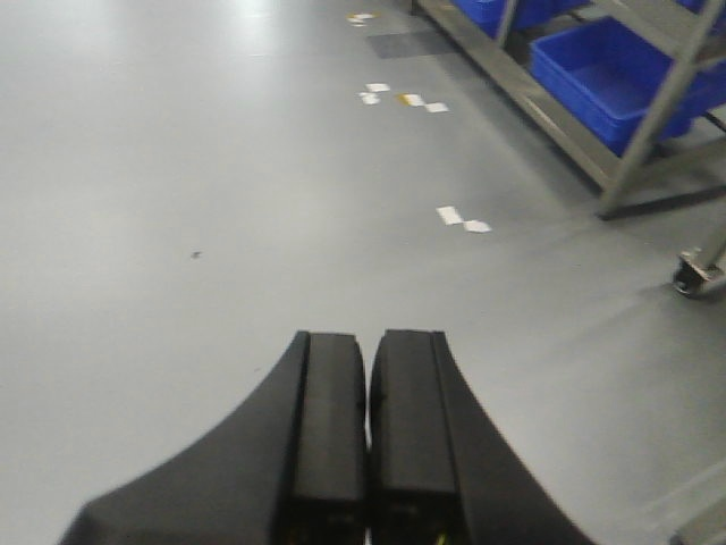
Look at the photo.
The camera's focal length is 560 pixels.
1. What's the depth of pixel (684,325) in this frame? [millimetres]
Roughly 1359 millimetres.
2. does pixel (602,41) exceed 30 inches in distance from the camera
Yes
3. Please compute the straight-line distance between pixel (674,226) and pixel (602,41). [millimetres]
About 625 millimetres.
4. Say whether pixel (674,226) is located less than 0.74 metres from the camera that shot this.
No
